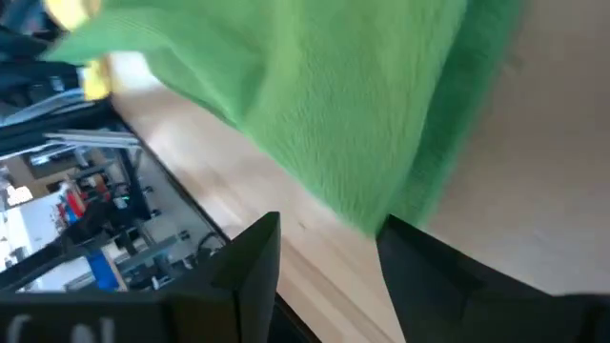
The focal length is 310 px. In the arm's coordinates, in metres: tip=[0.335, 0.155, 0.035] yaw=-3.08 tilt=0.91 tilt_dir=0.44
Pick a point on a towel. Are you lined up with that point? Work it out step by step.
Towel: pixel (346, 80)
Where the gripper would land if lowered straight down: (345, 213)
Offset right in the image ≈ -0.021 m
Offset up in the image ≈ 0.039 m
Image right, in the arm's axes = (cos(yaw), sin(yaw)) = (cos(-3.08), sin(-3.08)) = (-0.998, -0.062)
Image up, in the arm's axes = (-sin(yaw), cos(yaw)) = (0.062, -0.998)
Move = offset right * image right + offset up * image up = -0.021 * (-0.998, -0.062) + 0.039 * (0.062, -0.998) = (0.023, -0.038) m
Goal = tip + move = (0.335, 0.155) + (0.023, -0.038) = (0.358, 0.117) m
Distance to move = sqrt(0.023^2 + (-0.038)^2) = 0.044 m
Lined up (within 0.02 m)? 0.044 >= 0.02, so no
